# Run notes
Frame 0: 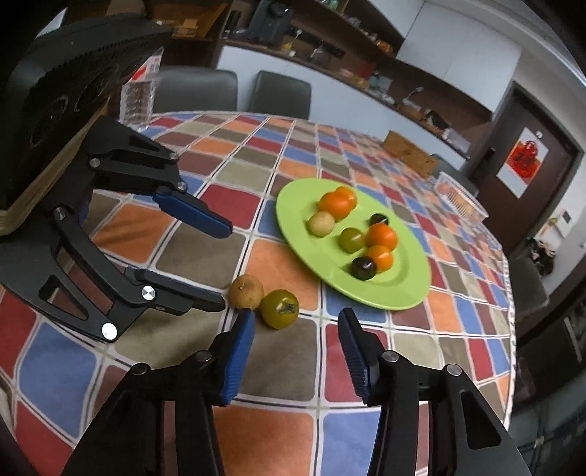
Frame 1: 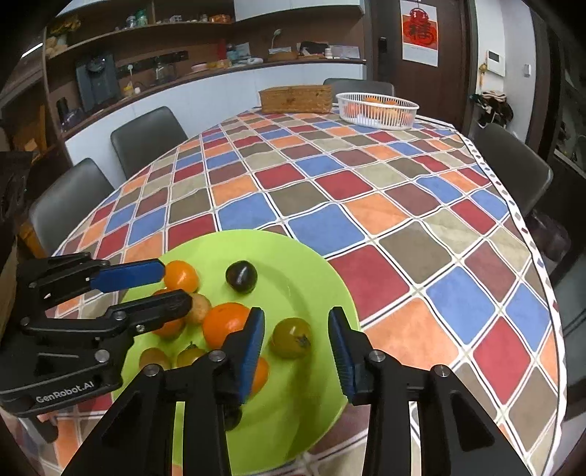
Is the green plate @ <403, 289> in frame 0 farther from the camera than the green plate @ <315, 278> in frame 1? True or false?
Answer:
True
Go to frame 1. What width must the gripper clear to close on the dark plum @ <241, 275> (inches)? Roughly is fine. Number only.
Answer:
1
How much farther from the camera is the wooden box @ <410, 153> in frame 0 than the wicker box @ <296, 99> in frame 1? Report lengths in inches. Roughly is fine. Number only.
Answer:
6
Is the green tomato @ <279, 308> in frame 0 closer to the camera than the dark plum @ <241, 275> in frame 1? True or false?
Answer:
True
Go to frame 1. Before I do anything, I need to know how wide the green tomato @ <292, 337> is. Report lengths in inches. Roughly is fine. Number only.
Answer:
1
